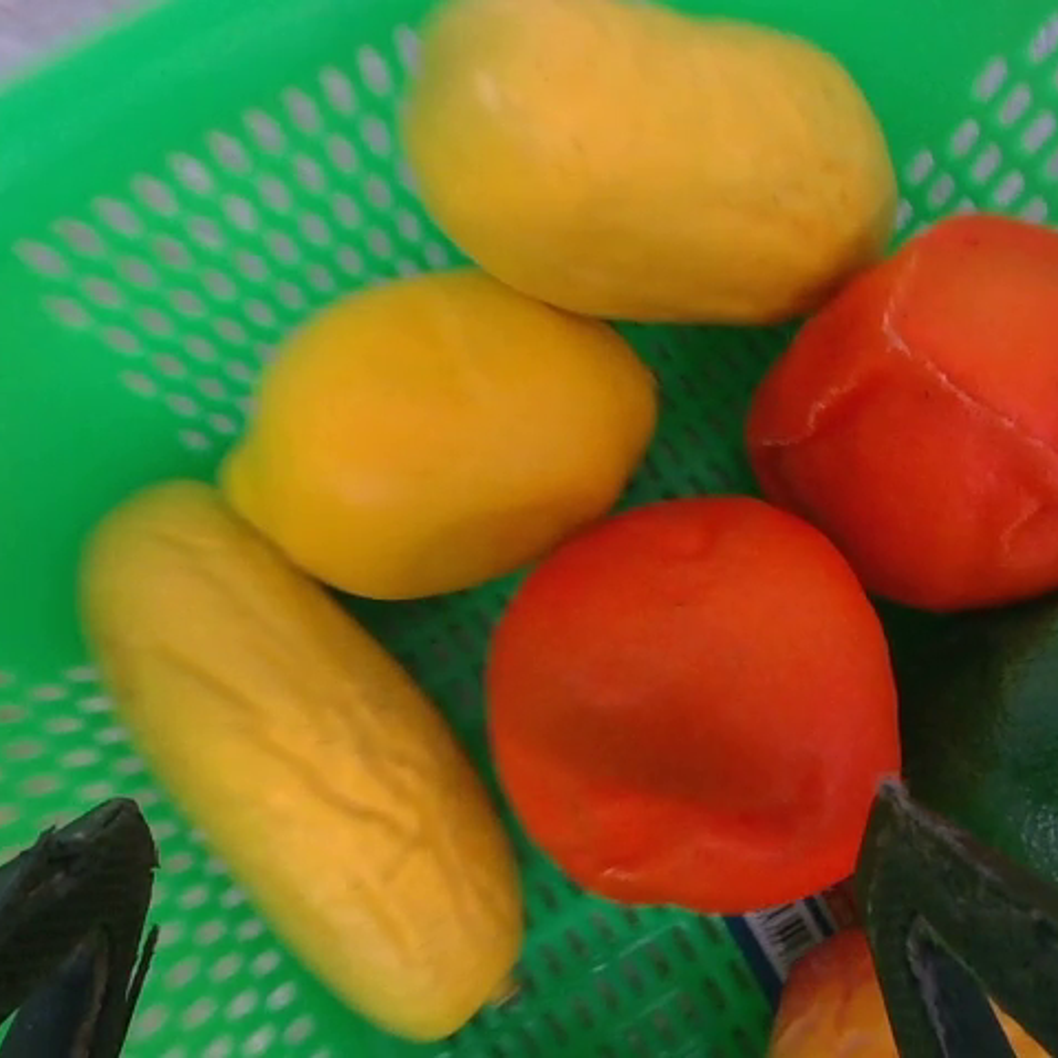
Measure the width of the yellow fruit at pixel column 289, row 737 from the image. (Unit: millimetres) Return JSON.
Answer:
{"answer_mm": 46}
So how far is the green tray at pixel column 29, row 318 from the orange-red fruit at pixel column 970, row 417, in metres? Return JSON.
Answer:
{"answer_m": 0.162}
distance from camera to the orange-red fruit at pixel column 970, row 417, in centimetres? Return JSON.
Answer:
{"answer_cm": 14.1}
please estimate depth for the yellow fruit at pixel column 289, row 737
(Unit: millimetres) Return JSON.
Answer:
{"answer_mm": 152}
